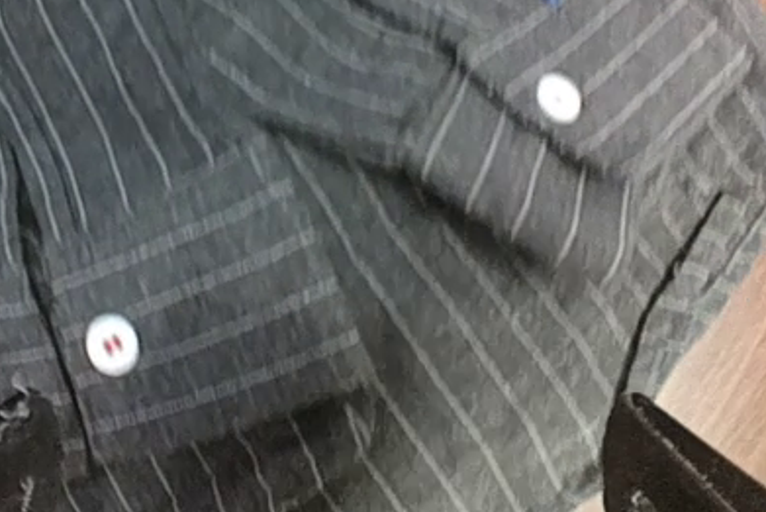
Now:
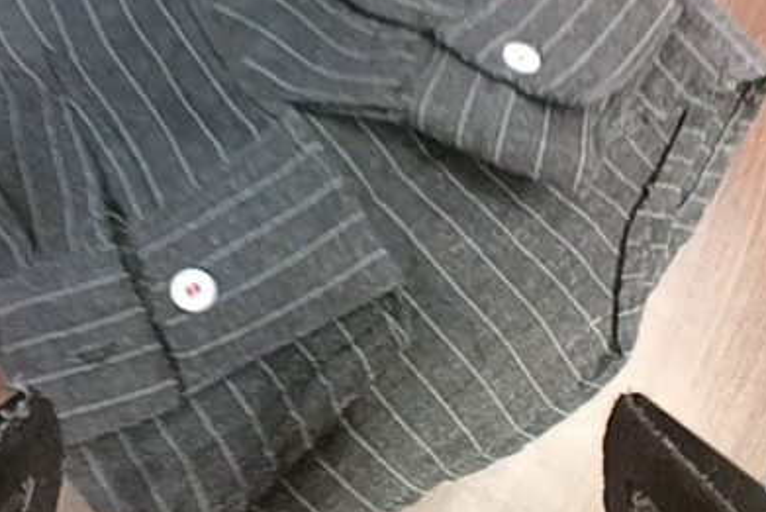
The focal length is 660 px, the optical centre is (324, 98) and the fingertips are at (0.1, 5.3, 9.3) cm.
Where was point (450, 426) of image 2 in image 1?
out of view
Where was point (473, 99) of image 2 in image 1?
[494, 152]
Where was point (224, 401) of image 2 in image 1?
[141, 473]
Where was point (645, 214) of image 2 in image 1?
[667, 305]
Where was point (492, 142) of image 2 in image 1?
[512, 215]
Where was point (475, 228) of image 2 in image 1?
[469, 305]
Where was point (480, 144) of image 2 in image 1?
[496, 215]
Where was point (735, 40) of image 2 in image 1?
out of view
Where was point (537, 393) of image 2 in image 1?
[509, 502]
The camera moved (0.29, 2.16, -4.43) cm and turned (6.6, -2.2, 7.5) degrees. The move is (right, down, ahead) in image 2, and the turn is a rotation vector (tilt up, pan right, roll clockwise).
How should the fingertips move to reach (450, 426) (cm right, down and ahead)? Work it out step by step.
In image 1: out of view, so can't triangulate
Depth ≈ 16.4 cm
Right of the camera ≈ 3.5 cm
Down from the camera ≈ 9.0 cm
From the fingertips = (right, down, depth) − fingertips = (3.5, 9.0, 16.4) − (0.1, 5.3, 9.3) = (3.4, 3.7, 7.1) cm
If I closed now, would that point be between the fingertips? no
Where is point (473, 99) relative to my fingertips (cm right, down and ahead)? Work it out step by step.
In image 1: (494, 152)
Lens distortion: small
Corrected for the turn = (494, 152) rotated by (-6.6, 2.2, -7.5) degrees = (535, 205)
Disparity in y = 205 − 99 = 106 px
Pixels from centre = 205 − 98 = 107 px
Depth = (focal length × move down − pixels from centre × move ahead) / disparity = (660 × 2.16 − 107 × (-4.43)) / 106 = (1425.6 − (-474.01)) / 106 = 1899.61 / 106 = 17.9 cm
Right of the camera = (x − centre x) × depth / focal length = (473 − 324) × 17.9 / 660 = 4.0 cm
Down from the camera = (y − centre y) × depth / focal length = (99 − 98) × 17.9 / 660 = 0.0 cm
From the fingertips = (right, down, depth) − fingertips = (4.0, 0.0, 17.9) − (0.1, 5.3, 9.3) = (3.9, -5.3, 8.6) cm
If I closed now, would that point be between the fingertips? no
